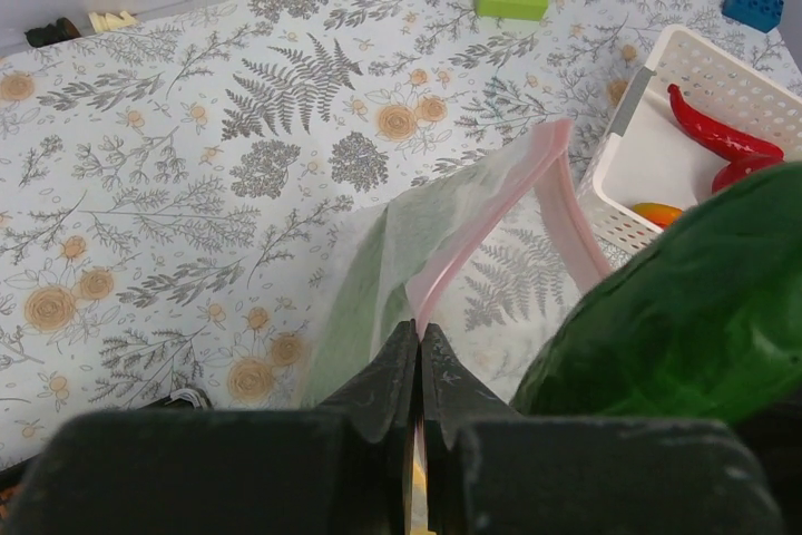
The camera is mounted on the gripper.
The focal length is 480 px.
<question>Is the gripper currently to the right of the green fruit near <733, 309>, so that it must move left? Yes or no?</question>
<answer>No.</answer>
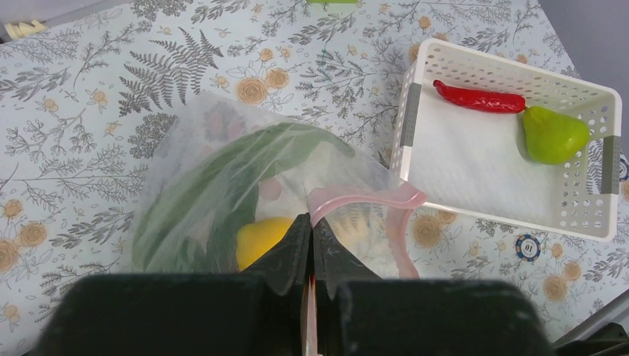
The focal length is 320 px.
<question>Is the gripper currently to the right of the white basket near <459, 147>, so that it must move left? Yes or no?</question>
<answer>No.</answer>
